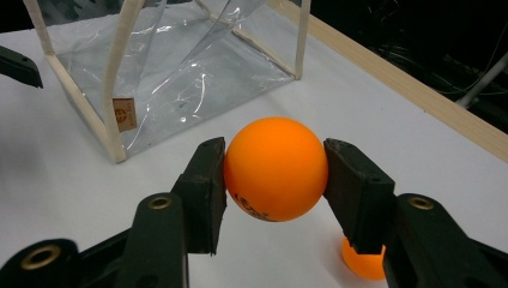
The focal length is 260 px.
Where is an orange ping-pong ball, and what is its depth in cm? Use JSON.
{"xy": [276, 163], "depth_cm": 7.3}
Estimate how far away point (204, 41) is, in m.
0.382
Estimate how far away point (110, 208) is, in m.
0.214
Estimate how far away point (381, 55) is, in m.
1.651
